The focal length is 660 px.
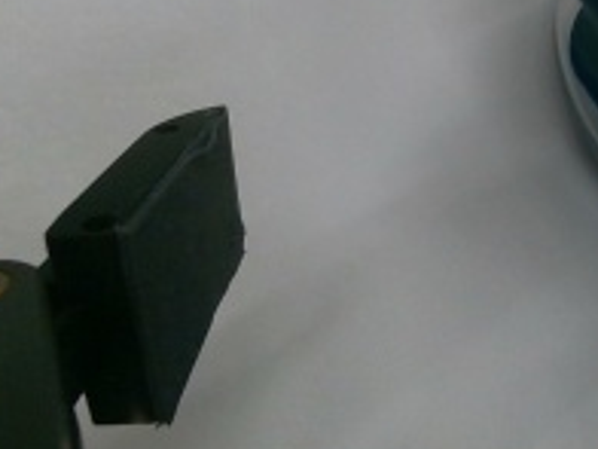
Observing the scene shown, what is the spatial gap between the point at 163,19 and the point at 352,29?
0.049 m

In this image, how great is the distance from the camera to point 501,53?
17.9 centimetres

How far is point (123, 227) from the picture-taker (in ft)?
0.246

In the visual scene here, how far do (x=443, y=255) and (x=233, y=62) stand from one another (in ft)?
0.230

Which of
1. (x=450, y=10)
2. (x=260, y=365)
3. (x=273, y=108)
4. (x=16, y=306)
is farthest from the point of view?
(x=450, y=10)

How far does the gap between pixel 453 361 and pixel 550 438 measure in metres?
0.026

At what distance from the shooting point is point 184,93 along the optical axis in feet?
0.526

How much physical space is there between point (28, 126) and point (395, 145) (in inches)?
3.23

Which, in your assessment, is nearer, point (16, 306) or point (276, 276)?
point (16, 306)

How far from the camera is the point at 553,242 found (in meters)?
0.156

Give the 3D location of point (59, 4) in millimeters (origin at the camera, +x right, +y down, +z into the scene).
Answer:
(-57, -54, 166)

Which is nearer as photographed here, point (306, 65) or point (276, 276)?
point (276, 276)

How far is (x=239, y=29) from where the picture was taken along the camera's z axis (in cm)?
17.1

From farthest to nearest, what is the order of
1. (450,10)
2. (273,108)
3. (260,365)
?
1. (450,10)
2. (273,108)
3. (260,365)

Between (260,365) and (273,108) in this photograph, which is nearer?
(260,365)

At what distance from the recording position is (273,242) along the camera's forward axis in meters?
0.147

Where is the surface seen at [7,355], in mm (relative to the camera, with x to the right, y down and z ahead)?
(-27, 12, 68)

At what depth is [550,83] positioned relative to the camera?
0.177m

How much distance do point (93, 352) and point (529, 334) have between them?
100 mm

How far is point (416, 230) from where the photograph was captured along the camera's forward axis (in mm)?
153

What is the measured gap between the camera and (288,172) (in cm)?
15.5

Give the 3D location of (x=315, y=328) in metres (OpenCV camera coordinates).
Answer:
(0.004, 0.021, 0.141)
